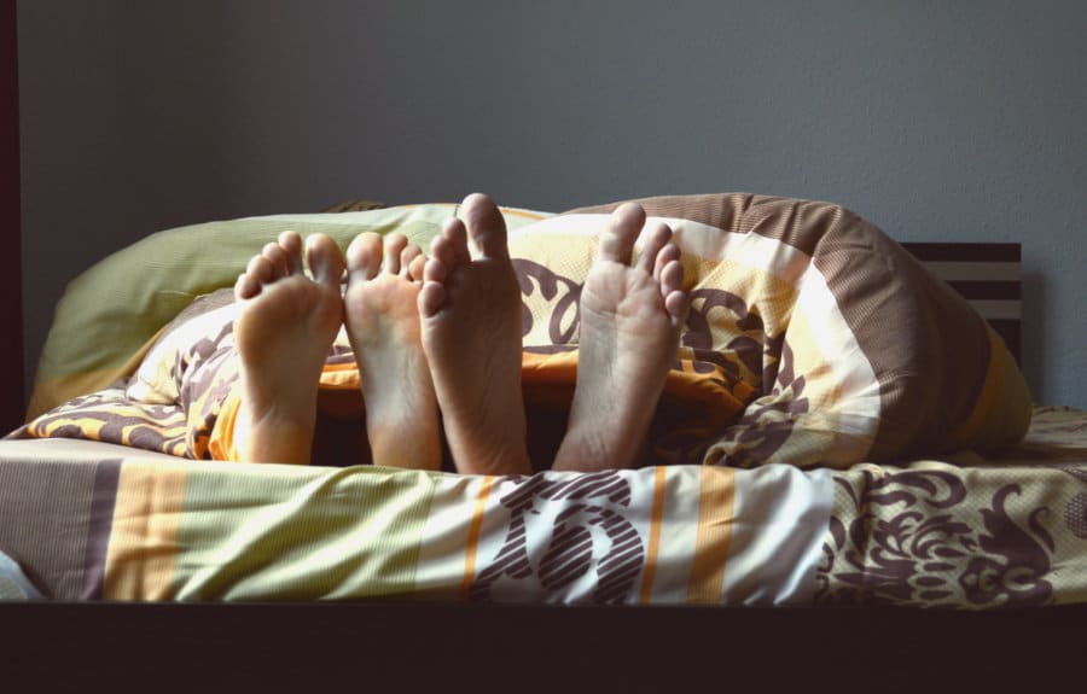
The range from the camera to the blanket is 183 cm.
